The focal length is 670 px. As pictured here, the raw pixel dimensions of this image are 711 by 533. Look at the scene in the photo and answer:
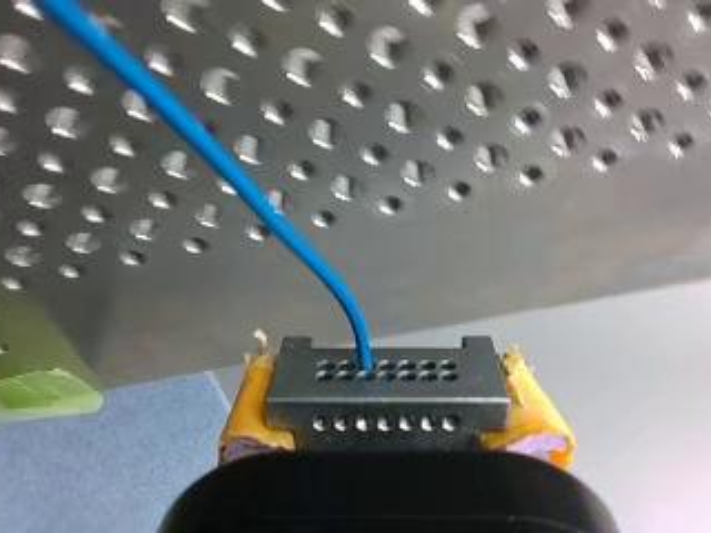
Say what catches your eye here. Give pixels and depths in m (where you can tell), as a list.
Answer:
- blue cable (236, 185)
- table (569, 101): 0.169 m
- grey connector (392, 387): 0.116 m

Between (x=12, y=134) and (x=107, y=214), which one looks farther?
(x=107, y=214)

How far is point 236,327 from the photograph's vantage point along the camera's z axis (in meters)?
0.239

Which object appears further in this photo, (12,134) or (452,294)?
(452,294)

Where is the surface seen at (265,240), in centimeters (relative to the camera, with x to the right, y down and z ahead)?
(-2.7, -0.8, 20.4)

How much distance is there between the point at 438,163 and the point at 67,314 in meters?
0.136

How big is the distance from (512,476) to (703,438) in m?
0.315

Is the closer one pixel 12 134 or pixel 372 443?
pixel 372 443

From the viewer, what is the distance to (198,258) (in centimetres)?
21.0

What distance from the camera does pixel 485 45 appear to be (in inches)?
6.15

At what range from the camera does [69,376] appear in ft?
0.845

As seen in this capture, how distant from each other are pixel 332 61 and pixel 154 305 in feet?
0.364

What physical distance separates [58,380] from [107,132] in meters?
0.126

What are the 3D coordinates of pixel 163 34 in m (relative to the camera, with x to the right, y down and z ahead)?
(-0.042, -0.051, 0.151)

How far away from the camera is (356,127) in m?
0.173

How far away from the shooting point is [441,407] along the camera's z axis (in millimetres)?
112

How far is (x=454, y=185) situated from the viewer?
0.190 meters

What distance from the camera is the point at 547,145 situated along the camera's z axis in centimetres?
18.0
